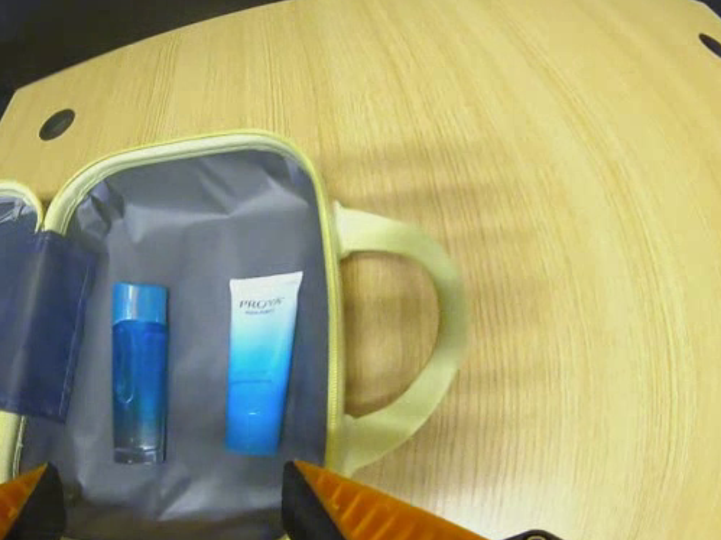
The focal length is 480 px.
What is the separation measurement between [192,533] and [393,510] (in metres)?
0.179

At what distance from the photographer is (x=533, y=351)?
0.296 meters

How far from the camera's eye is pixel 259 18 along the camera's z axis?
1.552 ft

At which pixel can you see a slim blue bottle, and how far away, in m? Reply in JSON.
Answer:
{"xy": [137, 370], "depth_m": 0.266}

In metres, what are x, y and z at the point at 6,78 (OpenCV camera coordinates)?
(-0.444, -0.313, 0.443)

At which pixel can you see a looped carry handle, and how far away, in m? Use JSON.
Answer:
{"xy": [409, 337], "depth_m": 0.308}

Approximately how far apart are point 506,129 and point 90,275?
37.2cm

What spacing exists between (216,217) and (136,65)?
313 millimetres

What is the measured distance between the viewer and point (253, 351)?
0.876ft

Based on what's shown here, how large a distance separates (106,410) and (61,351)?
0.059 metres

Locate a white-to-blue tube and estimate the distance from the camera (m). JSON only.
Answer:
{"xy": [260, 361], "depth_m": 0.264}

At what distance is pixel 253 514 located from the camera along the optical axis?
0.767 ft

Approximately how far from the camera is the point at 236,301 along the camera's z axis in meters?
0.291

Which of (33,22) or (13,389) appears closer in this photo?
(13,389)

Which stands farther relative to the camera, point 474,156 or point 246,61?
point 246,61

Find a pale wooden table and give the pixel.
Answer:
[604, 249]

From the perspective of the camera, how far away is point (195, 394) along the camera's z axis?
274 mm

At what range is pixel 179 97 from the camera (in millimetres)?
433

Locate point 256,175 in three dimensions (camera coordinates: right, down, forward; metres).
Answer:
(-0.069, -0.074, 0.309)

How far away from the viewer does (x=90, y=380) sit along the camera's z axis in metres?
0.274

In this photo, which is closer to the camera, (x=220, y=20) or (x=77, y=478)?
(x=77, y=478)
